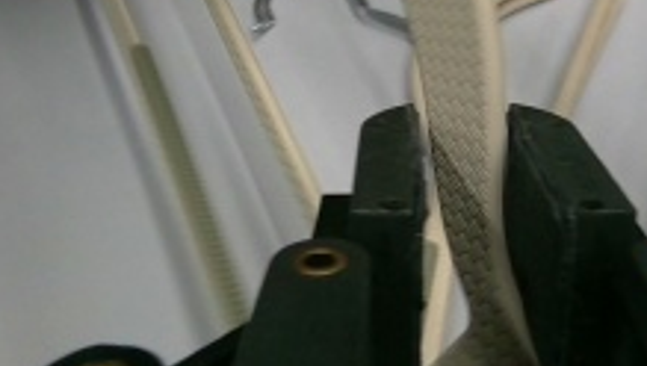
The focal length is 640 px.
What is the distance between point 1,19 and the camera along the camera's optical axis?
0.306 m

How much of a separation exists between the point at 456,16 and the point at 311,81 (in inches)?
7.29

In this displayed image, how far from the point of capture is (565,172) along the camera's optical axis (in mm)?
80

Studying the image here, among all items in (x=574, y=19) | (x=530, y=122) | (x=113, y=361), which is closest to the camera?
(x=113, y=361)

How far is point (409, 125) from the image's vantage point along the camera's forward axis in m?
0.102

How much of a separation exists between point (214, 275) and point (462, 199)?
0.139 m

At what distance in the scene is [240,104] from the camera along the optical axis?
0.267m

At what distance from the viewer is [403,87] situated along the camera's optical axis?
0.267 meters

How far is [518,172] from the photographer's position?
0.290ft

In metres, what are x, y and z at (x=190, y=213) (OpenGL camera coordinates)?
(-0.046, -0.010, -0.238)

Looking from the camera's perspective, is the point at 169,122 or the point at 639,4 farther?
the point at 639,4

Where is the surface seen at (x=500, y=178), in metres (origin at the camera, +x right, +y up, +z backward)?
(0.027, 0.001, -0.094)

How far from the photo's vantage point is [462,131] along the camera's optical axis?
0.312 feet

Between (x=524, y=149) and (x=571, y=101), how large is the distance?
18.5 centimetres

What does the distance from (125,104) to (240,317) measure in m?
0.108

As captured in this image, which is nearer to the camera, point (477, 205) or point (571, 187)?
point (571, 187)

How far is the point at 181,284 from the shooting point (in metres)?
0.223

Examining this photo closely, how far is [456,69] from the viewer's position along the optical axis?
0.093 metres

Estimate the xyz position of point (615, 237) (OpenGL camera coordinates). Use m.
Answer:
(0.034, -0.006, -0.072)

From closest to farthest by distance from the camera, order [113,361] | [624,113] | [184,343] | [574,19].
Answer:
[113,361] → [184,343] → [624,113] → [574,19]

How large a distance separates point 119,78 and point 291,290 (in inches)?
9.21

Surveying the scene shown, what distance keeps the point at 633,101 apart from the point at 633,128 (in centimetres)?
1.5

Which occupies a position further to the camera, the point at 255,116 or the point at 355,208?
the point at 255,116
